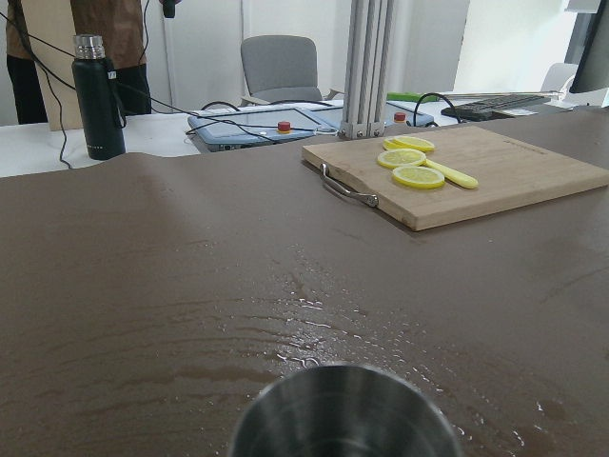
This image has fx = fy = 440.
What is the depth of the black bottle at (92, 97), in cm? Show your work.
Real size ~ 6.9 cm
Opposite edges: (78, 100), (116, 92)
Size in the image = sqrt((116 - 78)**2 + (100 - 92)**2) = 39 px
Distance from the camera = focal length * real size / size in the image = 440 * 6.9 / 39 = 77.8 cm
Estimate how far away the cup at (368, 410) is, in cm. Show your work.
Real size ~ 8.6 cm
Opposite edges: (245, 410), (439, 410)
Size in the image = 439 - 245 = 194 px
Distance from the camera = focal length * real size / size in the image = 440 * 8.6 / 194 = 19.5 cm
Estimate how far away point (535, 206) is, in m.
0.49
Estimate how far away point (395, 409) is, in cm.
20.5
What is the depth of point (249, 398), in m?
0.25
